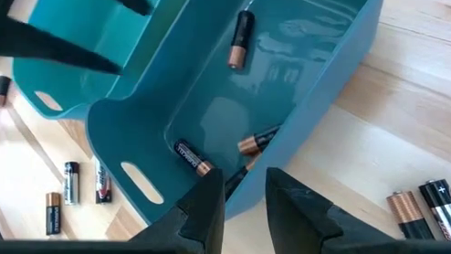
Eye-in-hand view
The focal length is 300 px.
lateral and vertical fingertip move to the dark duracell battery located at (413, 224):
Right by 10 centimeters / down by 5 centimeters.
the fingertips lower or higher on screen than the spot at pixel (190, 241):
Higher.
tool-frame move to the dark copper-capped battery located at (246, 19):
Right by 2 centimeters / up by 6 centimeters / forward by 17 centimeters.
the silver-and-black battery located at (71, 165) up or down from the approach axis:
Down.
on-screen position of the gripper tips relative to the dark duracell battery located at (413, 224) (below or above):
Above.
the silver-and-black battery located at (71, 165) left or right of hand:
Left.
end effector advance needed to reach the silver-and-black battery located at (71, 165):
21 centimeters.
